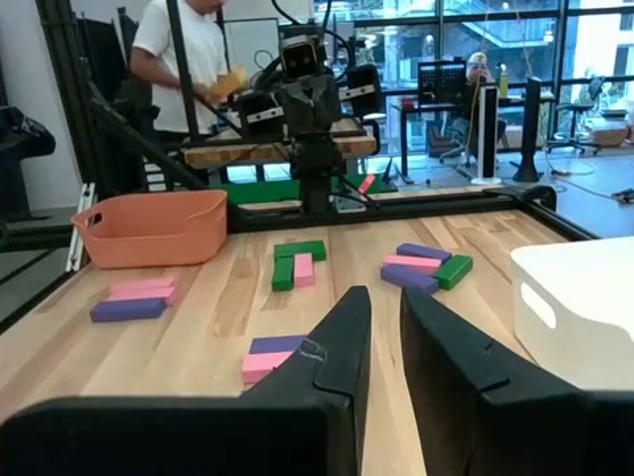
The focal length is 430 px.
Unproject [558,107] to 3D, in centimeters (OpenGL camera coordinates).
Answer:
(256.7, 138.5, -434.7)

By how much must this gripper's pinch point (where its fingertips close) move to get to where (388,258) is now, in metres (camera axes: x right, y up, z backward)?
(0.077, -0.009, -0.458)

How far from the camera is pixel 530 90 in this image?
392.9 cm

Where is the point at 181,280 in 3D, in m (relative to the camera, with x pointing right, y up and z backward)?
(-0.181, -0.058, -0.596)

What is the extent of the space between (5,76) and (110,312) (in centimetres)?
443.4

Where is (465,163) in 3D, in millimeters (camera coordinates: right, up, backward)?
(1633, 818, -4588)

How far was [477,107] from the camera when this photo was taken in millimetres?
4047

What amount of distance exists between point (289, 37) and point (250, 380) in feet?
1.47

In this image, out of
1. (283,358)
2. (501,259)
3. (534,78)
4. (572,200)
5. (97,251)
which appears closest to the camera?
(283,358)

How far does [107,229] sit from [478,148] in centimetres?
397.4

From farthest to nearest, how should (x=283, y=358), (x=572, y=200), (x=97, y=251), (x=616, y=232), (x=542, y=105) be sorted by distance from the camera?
(x=542, y=105) → (x=572, y=200) → (x=616, y=232) → (x=97, y=251) → (x=283, y=358)

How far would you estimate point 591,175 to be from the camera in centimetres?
395.7

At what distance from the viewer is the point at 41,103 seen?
156.41 inches

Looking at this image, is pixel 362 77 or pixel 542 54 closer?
pixel 362 77

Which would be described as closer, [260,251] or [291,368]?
[291,368]

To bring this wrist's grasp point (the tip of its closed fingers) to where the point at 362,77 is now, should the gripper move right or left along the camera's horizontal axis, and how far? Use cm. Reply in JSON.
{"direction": "right", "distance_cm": 4.1}

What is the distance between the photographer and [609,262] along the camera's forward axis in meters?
0.40

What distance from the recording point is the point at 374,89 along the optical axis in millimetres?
557

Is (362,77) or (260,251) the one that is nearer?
(362,77)

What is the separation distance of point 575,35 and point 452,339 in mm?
5169

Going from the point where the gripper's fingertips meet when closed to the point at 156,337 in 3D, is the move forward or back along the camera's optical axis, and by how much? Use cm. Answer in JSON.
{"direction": "forward", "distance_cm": 35.5}

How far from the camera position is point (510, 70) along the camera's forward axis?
4.19 m

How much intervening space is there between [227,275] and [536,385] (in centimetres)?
56.0

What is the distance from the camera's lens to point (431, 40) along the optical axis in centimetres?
415.6

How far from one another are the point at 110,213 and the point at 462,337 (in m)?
0.74

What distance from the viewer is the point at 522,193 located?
746 mm

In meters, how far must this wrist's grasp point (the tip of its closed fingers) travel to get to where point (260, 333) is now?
0.36
